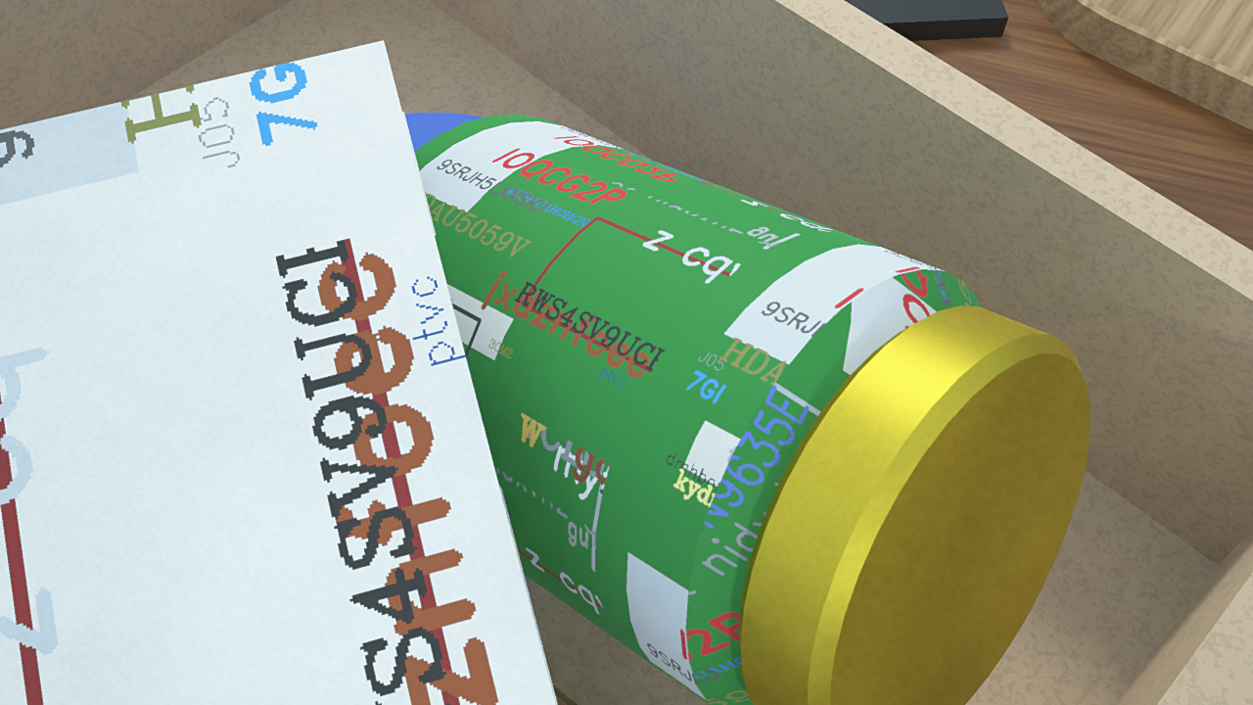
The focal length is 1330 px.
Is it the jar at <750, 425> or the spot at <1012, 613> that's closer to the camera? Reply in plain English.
Measured from the camera, the closer of the jar at <750, 425> and the spot at <1012, 613> is the jar at <750, 425>.
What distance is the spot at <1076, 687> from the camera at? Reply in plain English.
The distance from the camera to the spot at <1076, 687> is 272 millimetres.
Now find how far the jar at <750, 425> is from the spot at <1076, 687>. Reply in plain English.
distance from the spot at <1076, 687> to the jar at <750, 425> is roughly 142 millimetres
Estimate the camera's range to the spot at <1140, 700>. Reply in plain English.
From the lens, the spot at <1140, 700> is about 224 millimetres away.
